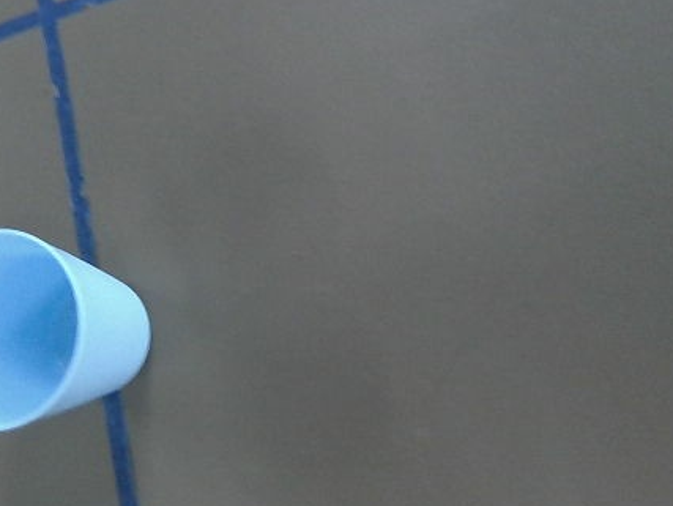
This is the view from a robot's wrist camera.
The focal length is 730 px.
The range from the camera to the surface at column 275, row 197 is three hundred forty-nine millimetres.
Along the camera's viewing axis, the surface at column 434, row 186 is three hundred thirty-five millimetres out.
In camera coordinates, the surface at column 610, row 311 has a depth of three hundred fourteen millimetres.
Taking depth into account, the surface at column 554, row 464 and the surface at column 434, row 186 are one hundred twenty-nine millimetres apart.
